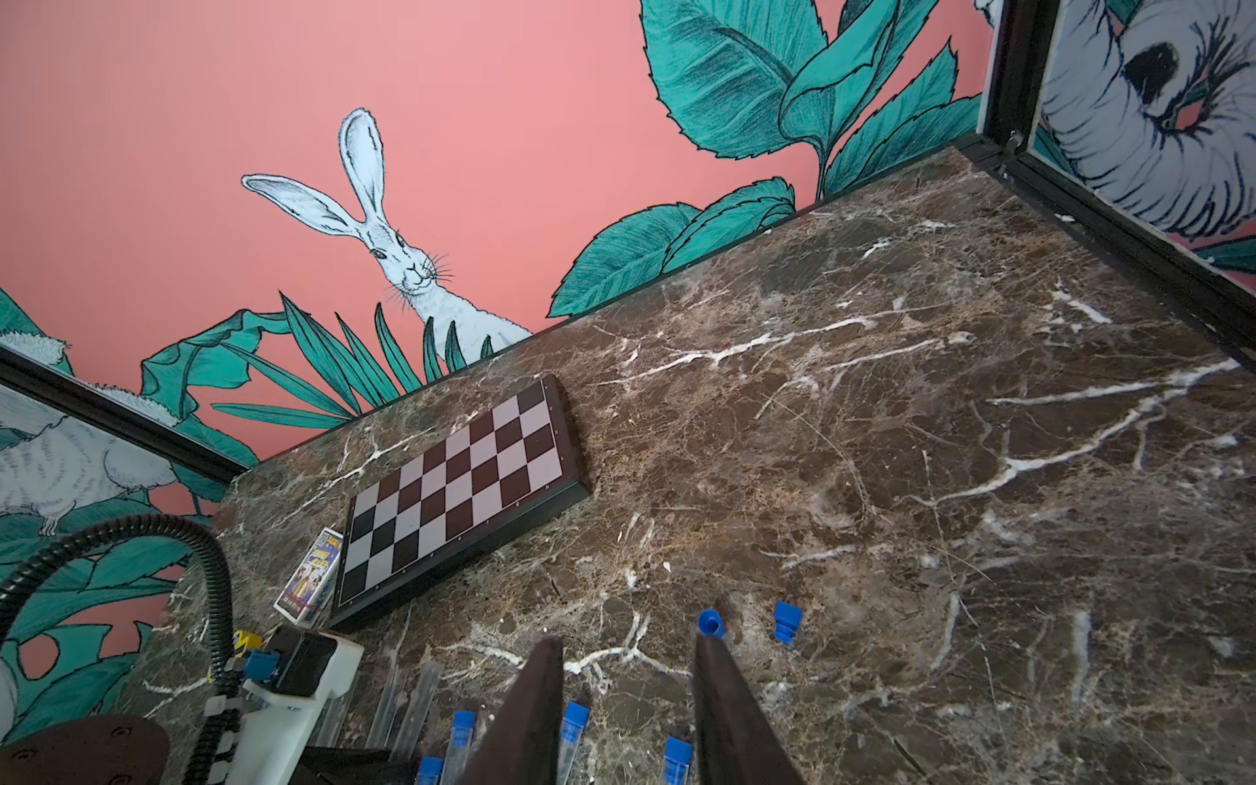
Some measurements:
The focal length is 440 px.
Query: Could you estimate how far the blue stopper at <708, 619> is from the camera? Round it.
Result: I'd estimate 11 in.
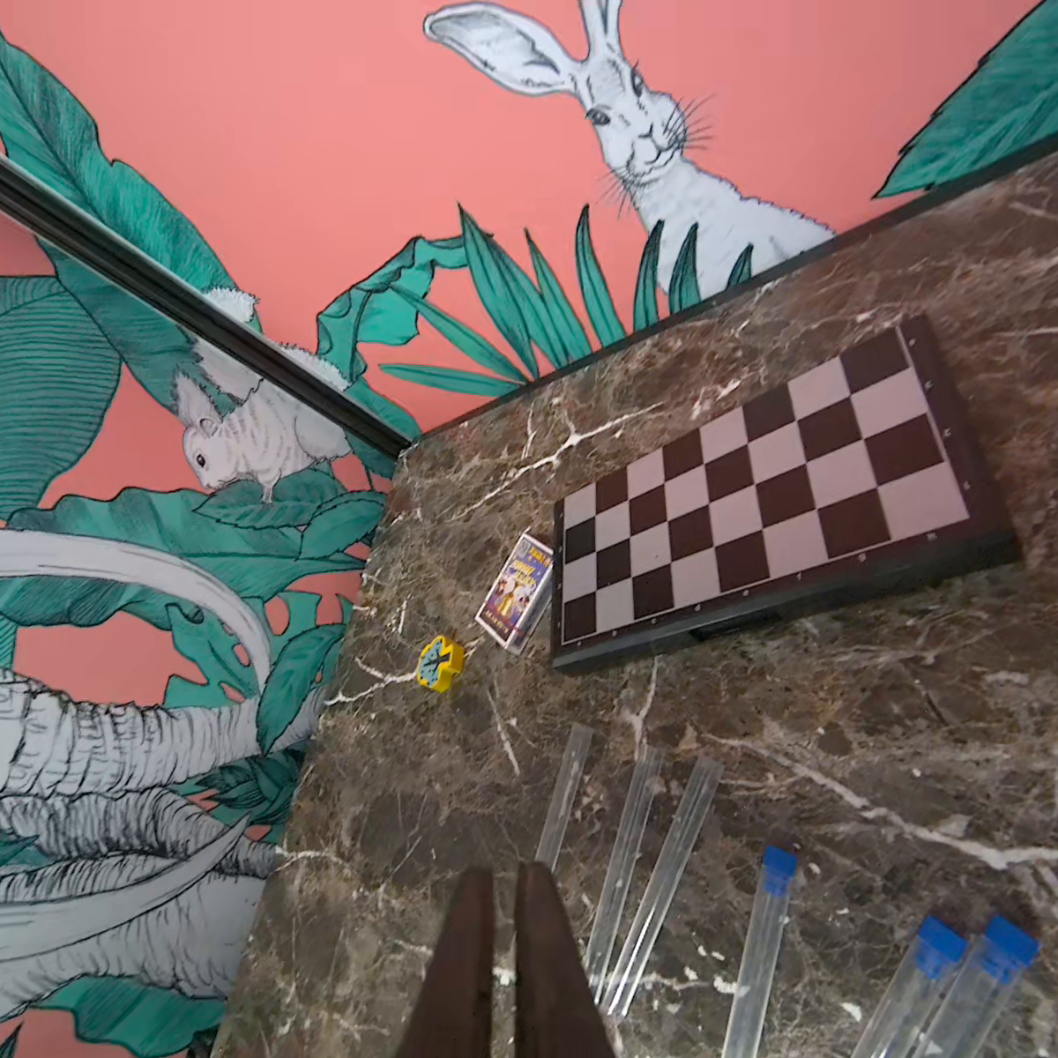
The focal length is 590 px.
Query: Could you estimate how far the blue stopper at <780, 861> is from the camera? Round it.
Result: I'd estimate 12 in.
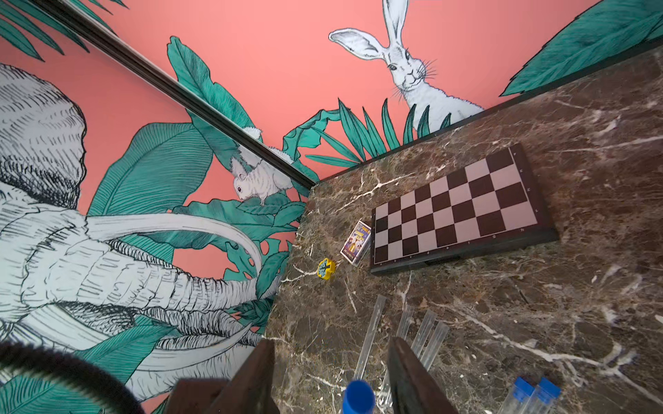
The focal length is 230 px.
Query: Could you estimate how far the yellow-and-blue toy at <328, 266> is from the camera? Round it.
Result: I'd estimate 23 in.
